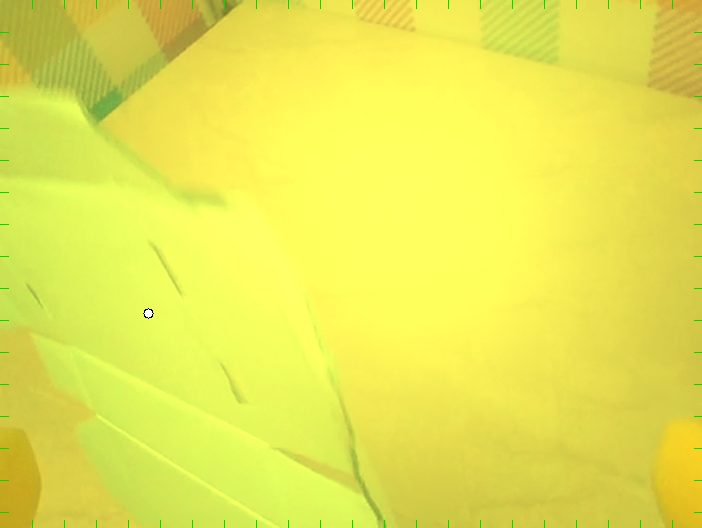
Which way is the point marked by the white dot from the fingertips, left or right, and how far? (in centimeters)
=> left by 6.2 centimetres
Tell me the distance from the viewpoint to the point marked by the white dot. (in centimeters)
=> 20.4 centimetres
